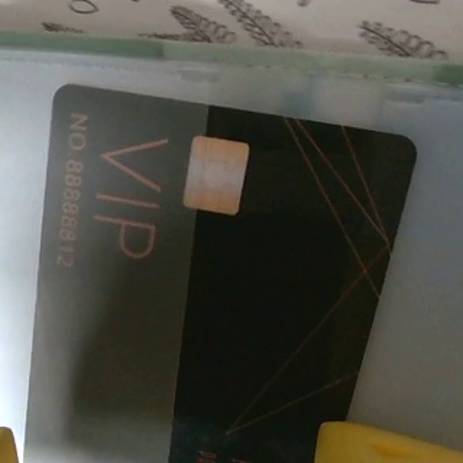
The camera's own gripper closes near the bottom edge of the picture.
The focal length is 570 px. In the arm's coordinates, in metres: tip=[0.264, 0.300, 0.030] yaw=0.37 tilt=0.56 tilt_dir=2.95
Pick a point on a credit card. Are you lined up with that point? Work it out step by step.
Credit card: pixel (272, 294)
Where the gripper would land: (196, 421)
Gap right in the picture ~ 0.014 m
Gap up in the picture ~ 0.025 m
Picture right, in the arm's axes = (cos(yaw), sin(yaw)) = (cos(0.37), sin(0.37)) = (0.932, 0.362)
Picture up, in the arm's axes = (-sin(yaw), cos(yaw)) = (-0.362, 0.932)
Move = gap right * picture right + gap up * picture up = 0.014 * (0.932, 0.362) + 0.025 * (-0.362, 0.932) = (0.004, 0.028) m
Goal = tip + move = (0.264, 0.300) + (0.004, 0.028) = (0.268, 0.328) m
Length of the move = sqrt(0.004**2 + 0.028**2) = 0.028 m
Lined up (within 0.02 m)? 0.028 >= 0.02, so no
